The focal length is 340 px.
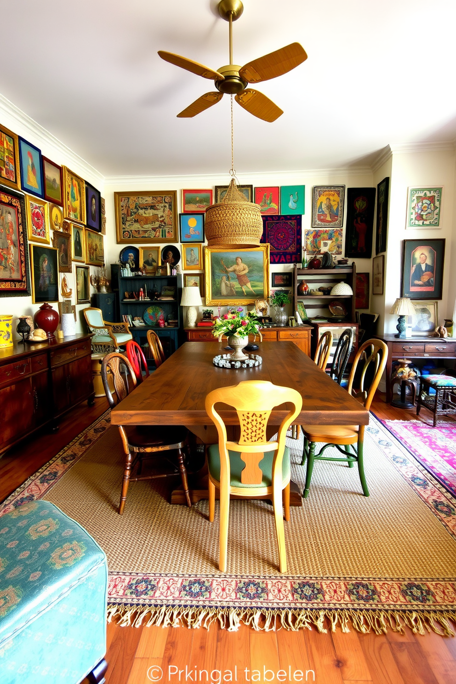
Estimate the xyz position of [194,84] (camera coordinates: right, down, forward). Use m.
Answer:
(-0.29, -2.23, 2.96)

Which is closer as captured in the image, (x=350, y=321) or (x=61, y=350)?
(x=61, y=350)

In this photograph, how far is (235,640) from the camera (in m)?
1.38

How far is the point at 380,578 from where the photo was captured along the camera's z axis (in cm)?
166

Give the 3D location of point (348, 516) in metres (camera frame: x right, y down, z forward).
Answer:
(0.75, 1.08, 2.11)

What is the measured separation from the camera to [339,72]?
2.83m

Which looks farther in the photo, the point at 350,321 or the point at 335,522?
the point at 350,321

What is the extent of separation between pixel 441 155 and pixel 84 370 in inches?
204

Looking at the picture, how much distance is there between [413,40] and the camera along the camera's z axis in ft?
8.13

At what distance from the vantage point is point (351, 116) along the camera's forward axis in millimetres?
3594

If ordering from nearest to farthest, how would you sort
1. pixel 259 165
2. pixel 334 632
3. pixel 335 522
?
pixel 334 632 → pixel 335 522 → pixel 259 165

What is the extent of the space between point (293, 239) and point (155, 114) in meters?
2.67

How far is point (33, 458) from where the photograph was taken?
2891mm

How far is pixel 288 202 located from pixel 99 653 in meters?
5.41

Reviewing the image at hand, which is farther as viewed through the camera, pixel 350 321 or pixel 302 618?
pixel 350 321

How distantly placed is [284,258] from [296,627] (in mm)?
4729

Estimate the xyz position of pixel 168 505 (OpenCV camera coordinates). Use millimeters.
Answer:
(-390, 1078, 2246)

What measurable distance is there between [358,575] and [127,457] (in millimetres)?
1392

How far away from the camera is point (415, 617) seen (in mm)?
1469

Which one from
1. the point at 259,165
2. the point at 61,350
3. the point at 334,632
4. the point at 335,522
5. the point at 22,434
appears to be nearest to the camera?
the point at 334,632

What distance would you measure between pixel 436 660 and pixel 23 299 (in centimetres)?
405

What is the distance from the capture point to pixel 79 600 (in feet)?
3.68

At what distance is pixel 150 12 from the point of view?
217 centimetres
